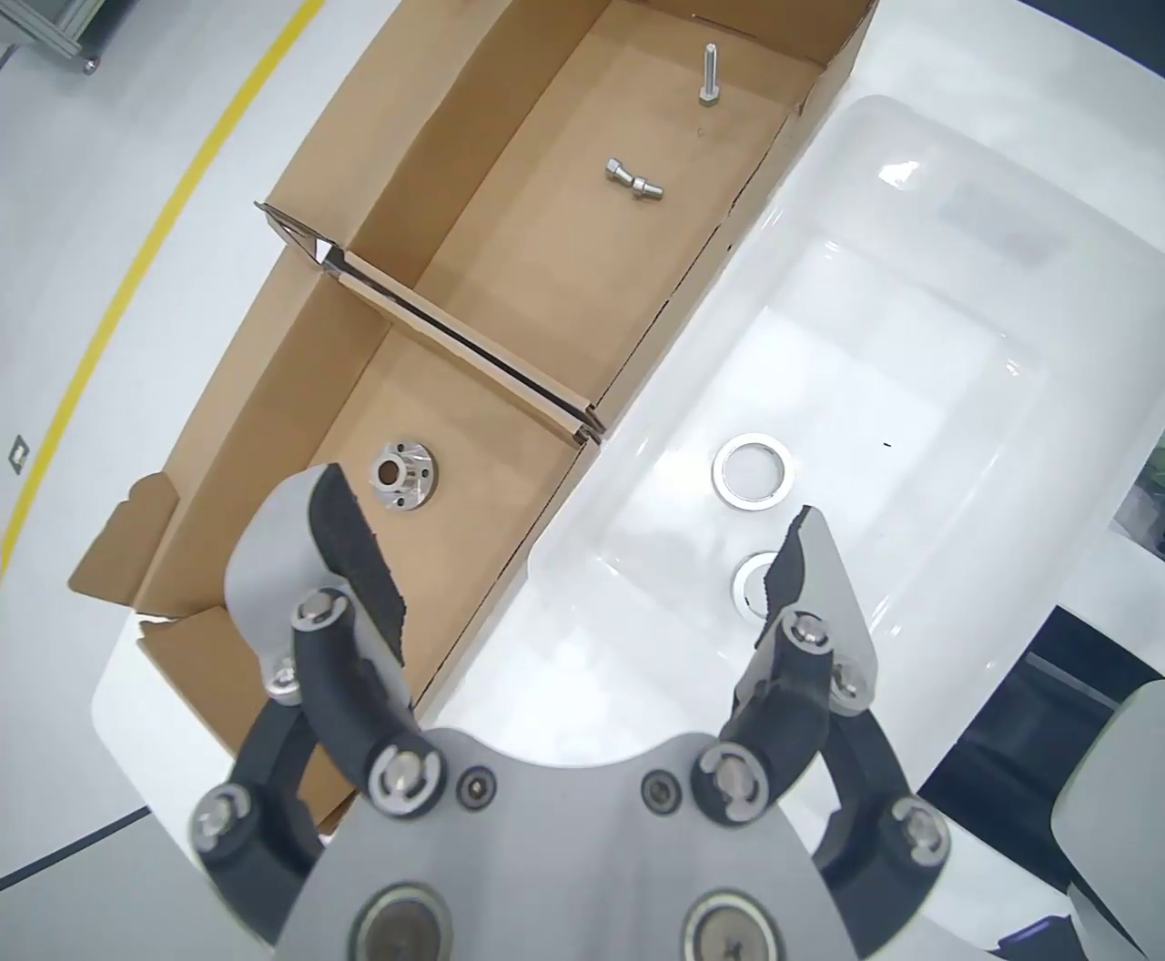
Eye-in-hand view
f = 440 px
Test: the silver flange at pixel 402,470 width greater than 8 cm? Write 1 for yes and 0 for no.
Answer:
0
